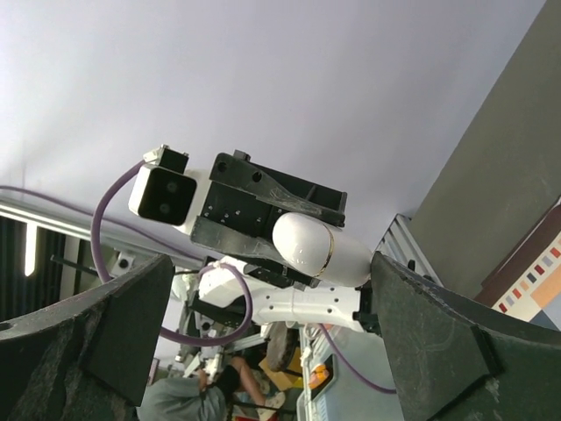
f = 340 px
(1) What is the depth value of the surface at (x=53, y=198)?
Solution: Approximately 78.8 cm.
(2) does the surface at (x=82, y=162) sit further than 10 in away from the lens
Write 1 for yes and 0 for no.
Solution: 1
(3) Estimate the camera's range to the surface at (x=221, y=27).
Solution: Approximately 62.0 cm.
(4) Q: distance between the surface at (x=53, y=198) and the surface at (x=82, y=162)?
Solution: Approximately 12.9 cm.
